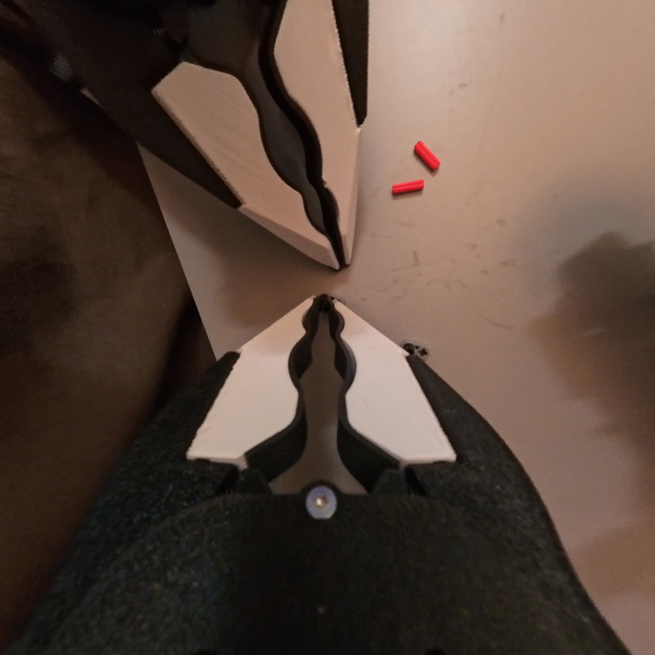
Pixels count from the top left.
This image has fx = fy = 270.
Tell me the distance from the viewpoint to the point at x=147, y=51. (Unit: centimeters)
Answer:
7.7 cm
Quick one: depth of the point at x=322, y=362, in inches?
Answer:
6.9 in
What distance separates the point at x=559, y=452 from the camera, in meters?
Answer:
0.154 m
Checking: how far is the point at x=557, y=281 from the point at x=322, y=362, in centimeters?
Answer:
13.3 cm
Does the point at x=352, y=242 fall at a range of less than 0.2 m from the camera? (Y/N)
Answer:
Y
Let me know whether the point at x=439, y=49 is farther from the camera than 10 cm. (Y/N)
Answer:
Y
